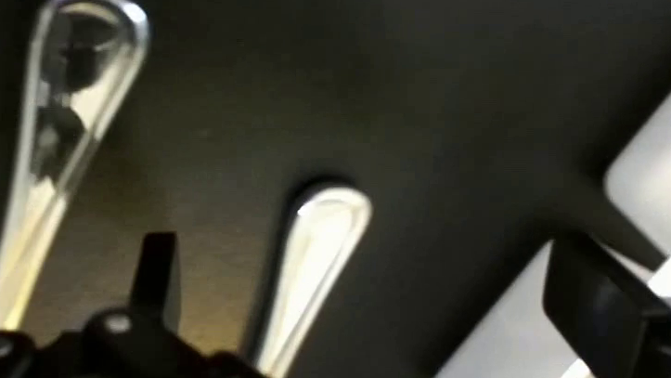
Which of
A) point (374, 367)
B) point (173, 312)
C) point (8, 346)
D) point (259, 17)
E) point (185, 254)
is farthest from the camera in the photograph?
point (374, 367)

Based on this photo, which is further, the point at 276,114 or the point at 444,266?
the point at 444,266

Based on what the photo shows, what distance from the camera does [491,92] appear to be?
196mm

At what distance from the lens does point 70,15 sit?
13.7cm

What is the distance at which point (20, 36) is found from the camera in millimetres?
134

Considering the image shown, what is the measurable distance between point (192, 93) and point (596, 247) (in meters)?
0.095

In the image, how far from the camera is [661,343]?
0.374 ft

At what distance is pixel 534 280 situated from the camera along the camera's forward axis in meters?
0.225

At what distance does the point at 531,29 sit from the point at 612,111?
0.156ft

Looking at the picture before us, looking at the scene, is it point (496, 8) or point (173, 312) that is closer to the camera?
point (173, 312)

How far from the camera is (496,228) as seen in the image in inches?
8.89

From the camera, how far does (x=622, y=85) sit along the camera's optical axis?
0.217 m

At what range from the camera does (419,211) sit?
20.8 centimetres

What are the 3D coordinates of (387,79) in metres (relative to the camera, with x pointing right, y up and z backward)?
(0.013, 0.028, -0.179)

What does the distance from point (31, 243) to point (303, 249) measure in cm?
7.3

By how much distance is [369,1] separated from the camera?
0.166 m

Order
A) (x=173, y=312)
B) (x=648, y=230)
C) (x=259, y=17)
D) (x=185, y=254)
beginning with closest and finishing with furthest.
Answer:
(x=173, y=312), (x=259, y=17), (x=185, y=254), (x=648, y=230)

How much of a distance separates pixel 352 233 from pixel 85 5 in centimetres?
9.7

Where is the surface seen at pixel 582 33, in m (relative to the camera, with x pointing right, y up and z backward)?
(0.067, 0.043, -0.200)

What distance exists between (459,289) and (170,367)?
15.3cm

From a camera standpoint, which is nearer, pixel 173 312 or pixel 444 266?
pixel 173 312

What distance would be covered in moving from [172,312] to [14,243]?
5.0 cm

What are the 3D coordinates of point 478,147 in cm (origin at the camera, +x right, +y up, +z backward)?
(4.0, 1.2, -20.5)
